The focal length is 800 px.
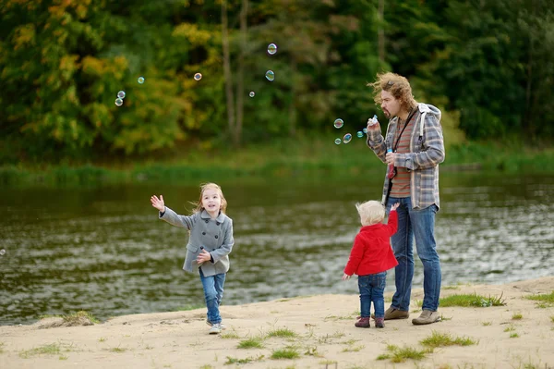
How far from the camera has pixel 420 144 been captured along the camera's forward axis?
22.2ft

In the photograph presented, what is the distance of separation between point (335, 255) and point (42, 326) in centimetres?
727

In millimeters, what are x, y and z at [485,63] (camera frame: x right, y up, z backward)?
(8883, 5160, -34062)

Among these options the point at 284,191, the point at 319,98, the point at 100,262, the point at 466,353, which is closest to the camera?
the point at 466,353

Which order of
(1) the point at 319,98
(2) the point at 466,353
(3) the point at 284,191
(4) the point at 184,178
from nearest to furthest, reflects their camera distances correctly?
(2) the point at 466,353
(3) the point at 284,191
(4) the point at 184,178
(1) the point at 319,98

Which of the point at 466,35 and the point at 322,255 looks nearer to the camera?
the point at 322,255

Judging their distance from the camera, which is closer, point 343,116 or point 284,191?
point 284,191

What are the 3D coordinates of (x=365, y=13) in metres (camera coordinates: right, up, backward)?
(4.18, 8.10, -37.88)

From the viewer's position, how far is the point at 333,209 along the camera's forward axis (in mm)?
21016

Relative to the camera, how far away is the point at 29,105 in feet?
111

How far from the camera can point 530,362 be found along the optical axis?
5273 millimetres

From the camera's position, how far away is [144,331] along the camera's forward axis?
723 centimetres

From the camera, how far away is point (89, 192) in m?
25.8

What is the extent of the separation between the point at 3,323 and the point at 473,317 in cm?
589

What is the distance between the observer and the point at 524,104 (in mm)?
32625

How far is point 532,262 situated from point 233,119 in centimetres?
2499

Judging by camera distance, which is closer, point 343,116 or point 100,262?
point 100,262

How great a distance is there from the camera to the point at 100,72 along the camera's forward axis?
109 ft

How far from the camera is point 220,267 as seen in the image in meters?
6.99

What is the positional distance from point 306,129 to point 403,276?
1207 inches

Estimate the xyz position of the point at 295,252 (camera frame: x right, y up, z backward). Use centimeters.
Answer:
(36, -130, -1520)

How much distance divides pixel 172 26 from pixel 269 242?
24012 millimetres

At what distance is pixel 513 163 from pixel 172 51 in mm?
16022
